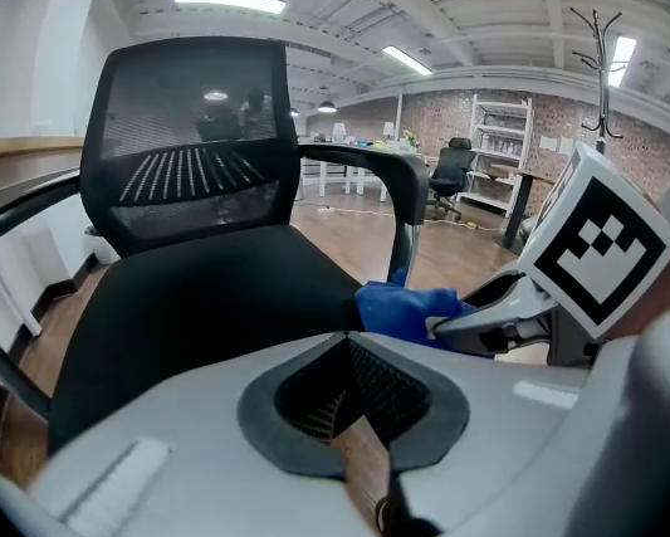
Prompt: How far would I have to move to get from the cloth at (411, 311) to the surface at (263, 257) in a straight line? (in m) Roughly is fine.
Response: about 0.3 metres

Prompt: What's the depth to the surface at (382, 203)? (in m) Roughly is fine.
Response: about 2.5 metres

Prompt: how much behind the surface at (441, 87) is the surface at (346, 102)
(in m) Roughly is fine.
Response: about 1.8 metres

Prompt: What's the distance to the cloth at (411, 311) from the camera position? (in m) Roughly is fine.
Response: about 0.2 metres

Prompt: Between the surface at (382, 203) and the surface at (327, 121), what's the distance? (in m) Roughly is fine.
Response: about 3.9 metres

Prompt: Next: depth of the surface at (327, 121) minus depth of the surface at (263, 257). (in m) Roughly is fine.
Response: about 4.1 metres

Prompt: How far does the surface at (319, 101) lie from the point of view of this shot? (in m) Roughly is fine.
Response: about 4.2 metres

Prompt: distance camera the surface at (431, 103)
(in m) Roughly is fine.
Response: about 3.0 metres

